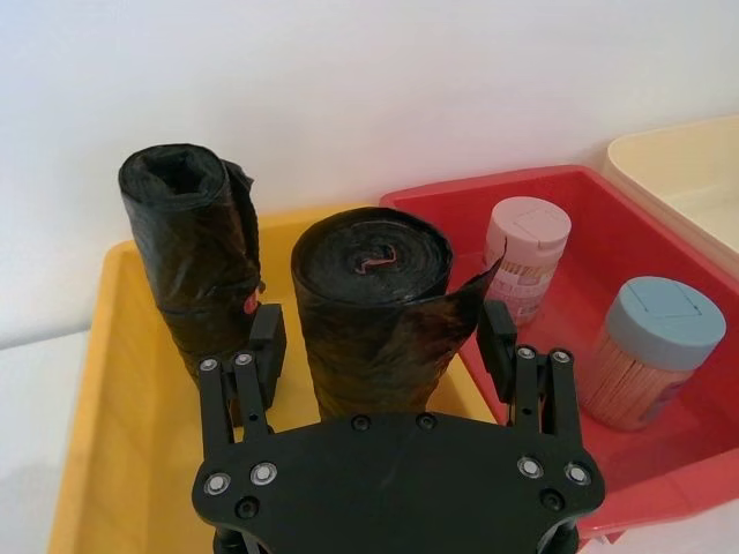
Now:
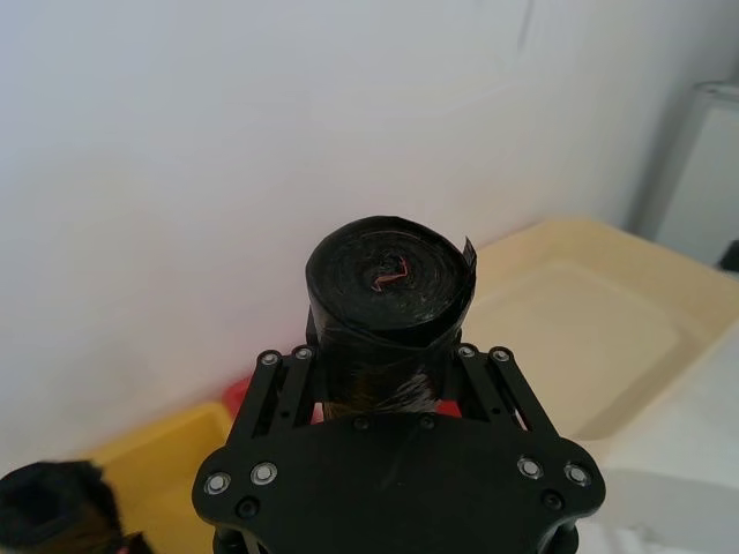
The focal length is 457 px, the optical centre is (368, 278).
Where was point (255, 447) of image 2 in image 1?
on the gripper
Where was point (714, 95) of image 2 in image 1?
out of view
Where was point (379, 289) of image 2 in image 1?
moved
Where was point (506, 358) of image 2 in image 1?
on the gripper
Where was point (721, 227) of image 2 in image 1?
out of view
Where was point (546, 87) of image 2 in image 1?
out of view
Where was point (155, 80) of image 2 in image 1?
out of view
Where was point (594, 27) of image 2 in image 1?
out of view
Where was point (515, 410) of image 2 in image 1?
on the gripper
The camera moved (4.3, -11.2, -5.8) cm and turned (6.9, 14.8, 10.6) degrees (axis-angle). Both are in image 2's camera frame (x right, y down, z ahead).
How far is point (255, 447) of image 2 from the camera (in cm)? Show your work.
Match in image 1: it moves with the camera, so can't triangulate
Estimated depth ~ 11.2 cm
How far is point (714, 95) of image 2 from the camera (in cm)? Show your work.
Match in image 1: out of view, so can't triangulate
Estimated depth ~ 82.0 cm
